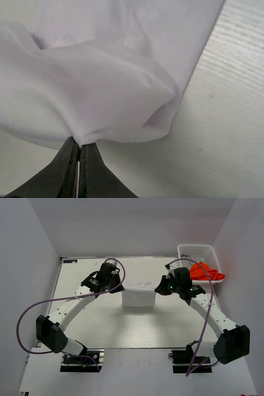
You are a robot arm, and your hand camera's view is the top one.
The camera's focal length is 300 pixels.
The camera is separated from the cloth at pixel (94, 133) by 0.13m.
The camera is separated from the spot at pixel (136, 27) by 0.32m.
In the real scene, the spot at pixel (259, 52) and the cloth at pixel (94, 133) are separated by 0.21m, point to point.
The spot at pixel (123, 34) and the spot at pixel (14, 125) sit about 0.20m from each other.
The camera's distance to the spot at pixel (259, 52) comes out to 0.29m.
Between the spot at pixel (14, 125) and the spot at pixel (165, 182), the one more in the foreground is the spot at pixel (14, 125).
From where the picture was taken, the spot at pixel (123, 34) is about 0.33m away.
